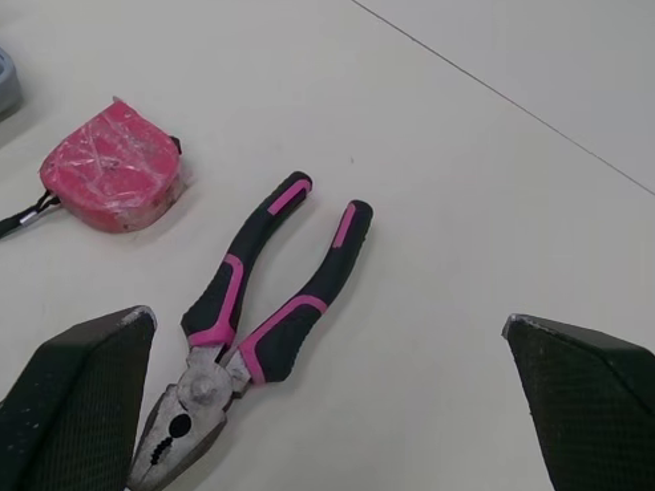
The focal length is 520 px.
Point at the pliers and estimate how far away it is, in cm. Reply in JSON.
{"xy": [185, 422], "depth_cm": 19.0}
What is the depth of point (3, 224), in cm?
23.5
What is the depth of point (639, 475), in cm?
6.5
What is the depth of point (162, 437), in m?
0.186
